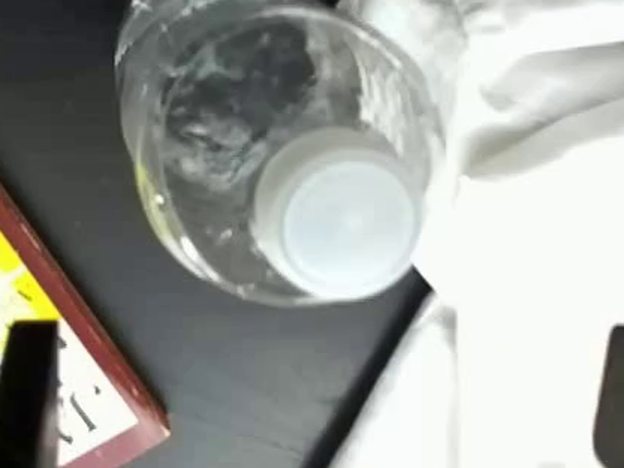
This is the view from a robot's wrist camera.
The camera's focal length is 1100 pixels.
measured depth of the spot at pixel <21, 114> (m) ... 0.351
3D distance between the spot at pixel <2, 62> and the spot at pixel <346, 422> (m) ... 0.183
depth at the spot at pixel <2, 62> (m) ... 0.344
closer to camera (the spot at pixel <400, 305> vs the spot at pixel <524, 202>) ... spot at pixel <524, 202>
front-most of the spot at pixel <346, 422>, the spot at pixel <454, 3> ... spot at pixel <454, 3>
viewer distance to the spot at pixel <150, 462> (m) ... 0.407
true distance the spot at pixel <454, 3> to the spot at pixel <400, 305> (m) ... 0.116
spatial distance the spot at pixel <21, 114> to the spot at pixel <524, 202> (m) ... 0.159
